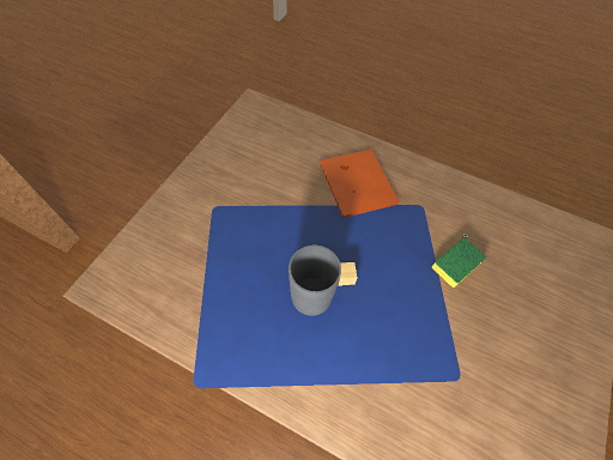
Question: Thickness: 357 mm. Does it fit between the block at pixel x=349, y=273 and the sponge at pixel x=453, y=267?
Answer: No

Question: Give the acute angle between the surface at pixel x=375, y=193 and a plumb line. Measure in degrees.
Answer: 90

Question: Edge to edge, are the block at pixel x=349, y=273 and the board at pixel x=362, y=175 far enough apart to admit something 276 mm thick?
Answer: No

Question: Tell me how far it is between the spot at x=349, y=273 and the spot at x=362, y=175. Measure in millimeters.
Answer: 277

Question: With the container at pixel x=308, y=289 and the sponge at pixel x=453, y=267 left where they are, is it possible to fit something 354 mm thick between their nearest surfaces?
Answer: No

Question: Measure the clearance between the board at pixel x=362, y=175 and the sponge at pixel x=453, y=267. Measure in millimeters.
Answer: 158

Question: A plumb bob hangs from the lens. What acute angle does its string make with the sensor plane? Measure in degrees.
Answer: 59

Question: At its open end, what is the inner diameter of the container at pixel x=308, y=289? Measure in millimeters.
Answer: 86

